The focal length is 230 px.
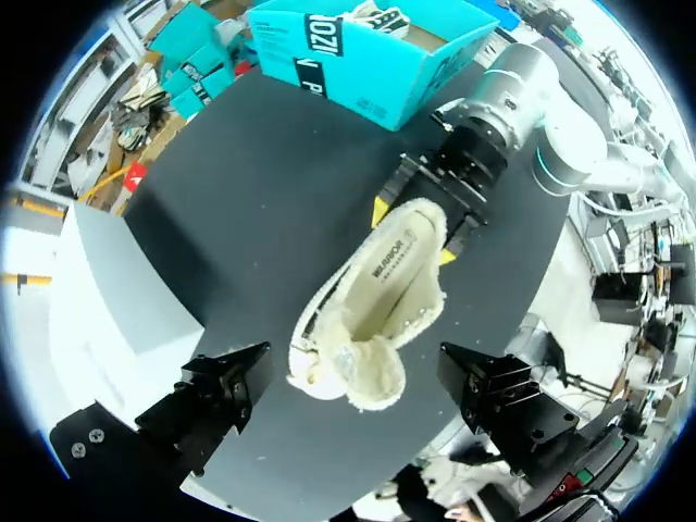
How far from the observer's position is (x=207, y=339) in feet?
0.841

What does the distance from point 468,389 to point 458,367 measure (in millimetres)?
11

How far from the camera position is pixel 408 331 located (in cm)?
19.1

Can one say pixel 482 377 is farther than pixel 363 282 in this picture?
No

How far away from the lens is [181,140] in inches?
10.26

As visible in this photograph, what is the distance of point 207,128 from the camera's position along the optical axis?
267 mm

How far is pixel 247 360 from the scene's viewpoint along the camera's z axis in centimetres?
8.0

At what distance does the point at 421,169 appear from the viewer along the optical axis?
25.2 centimetres

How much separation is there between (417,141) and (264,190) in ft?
0.765

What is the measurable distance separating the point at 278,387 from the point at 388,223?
24.9 centimetres

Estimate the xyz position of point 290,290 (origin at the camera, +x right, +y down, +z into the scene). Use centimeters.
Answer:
(-7.8, 2.9, 27.4)

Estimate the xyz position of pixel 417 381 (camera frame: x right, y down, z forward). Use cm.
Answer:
(8.7, 16.0, 28.6)

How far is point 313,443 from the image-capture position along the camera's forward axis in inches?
10.40

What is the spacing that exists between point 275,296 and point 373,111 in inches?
11.24

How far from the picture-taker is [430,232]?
26.5 centimetres

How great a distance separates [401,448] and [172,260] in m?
0.454

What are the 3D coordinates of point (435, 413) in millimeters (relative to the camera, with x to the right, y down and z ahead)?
(125, 227, 287)

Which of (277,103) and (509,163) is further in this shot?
(509,163)

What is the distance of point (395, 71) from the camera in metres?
0.184

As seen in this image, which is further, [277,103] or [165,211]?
[277,103]

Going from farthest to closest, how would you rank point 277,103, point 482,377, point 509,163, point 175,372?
point 509,163
point 277,103
point 175,372
point 482,377

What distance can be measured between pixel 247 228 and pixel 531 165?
20.96 inches

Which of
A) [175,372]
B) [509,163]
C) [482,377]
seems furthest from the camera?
[509,163]
